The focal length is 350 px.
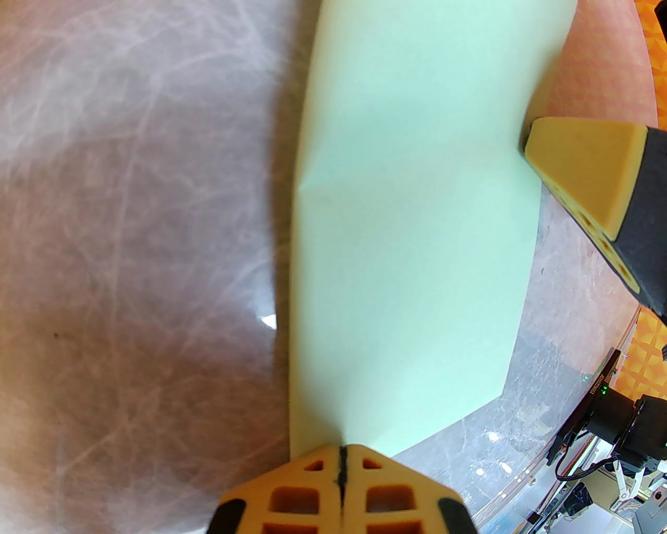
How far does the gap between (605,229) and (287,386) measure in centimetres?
9.0

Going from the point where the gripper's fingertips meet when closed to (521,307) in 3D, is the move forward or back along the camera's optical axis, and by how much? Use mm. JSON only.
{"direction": "forward", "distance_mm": 31}

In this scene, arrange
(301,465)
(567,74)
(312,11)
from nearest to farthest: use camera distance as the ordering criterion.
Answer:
1. (312,11)
2. (301,465)
3. (567,74)

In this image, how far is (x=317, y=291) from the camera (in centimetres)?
7.1

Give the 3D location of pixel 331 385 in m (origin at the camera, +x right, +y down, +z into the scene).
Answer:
(0.000, 0.025, 0.081)

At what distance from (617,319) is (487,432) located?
28.5 cm

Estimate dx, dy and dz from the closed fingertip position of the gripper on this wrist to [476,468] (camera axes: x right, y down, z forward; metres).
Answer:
(0.087, 0.060, 0.070)

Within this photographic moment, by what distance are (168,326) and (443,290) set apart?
0.07 meters

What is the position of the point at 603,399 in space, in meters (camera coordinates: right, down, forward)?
(0.324, 0.142, 0.291)

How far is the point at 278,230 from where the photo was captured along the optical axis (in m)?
0.06

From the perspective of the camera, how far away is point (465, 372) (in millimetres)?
113

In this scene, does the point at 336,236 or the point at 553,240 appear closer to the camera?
the point at 336,236

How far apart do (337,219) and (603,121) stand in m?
0.08

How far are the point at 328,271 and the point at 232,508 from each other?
5.4cm

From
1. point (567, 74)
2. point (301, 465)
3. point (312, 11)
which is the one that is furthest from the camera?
point (567, 74)

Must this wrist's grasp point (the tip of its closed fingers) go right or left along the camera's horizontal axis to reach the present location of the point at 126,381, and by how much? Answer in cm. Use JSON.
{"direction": "left", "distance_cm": 3.4}

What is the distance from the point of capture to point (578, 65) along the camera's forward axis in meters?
0.10

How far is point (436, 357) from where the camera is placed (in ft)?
0.33

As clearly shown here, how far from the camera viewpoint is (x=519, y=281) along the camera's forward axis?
11.4cm

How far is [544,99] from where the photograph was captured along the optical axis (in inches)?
3.67

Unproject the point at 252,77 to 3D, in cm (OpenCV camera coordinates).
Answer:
(-1.3, -3.4, 5.1)

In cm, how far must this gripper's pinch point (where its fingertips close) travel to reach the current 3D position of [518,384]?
11.3

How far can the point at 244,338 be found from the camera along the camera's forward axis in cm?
6.7

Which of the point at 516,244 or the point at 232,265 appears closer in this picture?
the point at 232,265

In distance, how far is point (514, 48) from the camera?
7.7cm

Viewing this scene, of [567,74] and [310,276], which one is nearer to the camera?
[310,276]

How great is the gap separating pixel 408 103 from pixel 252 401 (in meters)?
0.07
